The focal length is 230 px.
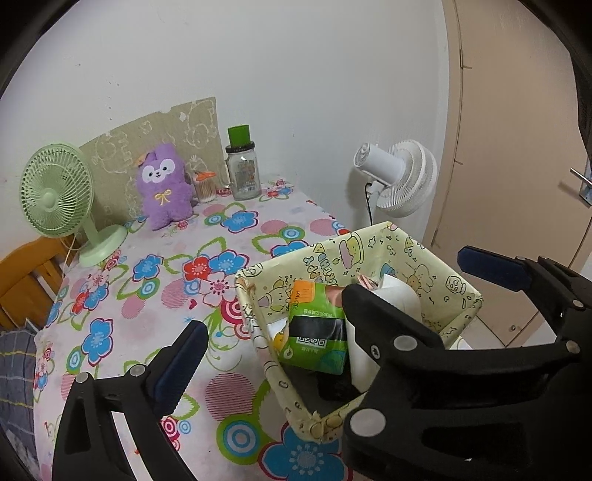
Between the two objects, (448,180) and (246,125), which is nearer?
(246,125)

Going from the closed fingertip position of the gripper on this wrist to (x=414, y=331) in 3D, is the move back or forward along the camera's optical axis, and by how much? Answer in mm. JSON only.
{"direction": "back", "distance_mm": 66}

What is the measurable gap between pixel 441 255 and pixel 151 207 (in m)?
1.406

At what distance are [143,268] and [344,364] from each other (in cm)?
40.6

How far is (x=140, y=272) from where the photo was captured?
36.4 centimetres

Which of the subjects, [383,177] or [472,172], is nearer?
[383,177]

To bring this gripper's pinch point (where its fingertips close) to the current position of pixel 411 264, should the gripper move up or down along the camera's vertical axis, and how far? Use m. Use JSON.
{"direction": "up", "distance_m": 0.028}

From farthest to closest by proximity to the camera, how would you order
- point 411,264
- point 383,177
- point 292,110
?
point 383,177
point 292,110
point 411,264

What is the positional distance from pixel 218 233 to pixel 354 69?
0.703 metres

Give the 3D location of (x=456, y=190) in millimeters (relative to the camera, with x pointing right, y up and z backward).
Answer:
(806, 348, -920)

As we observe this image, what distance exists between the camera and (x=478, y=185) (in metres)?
0.782

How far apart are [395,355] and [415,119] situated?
108.7cm

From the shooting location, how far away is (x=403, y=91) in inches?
26.48

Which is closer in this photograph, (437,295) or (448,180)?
(437,295)

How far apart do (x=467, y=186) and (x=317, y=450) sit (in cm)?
118.5

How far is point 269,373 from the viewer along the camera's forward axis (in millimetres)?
133

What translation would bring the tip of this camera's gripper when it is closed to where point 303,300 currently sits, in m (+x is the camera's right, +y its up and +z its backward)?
(0.005, 0.001, -0.052)

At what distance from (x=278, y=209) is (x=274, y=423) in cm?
41.9

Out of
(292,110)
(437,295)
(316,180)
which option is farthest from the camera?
(316,180)

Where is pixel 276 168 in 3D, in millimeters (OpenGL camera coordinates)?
(-69, 288, -688)

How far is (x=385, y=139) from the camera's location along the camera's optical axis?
787mm

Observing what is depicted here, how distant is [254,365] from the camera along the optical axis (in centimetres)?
23.4

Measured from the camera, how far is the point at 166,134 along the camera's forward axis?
0.475 metres

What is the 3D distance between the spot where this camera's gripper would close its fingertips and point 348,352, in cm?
6.6

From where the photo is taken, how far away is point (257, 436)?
171 mm

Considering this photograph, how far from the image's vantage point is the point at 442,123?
840 millimetres

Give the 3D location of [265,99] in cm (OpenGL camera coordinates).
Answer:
(-9.7, 46.0, -53.8)
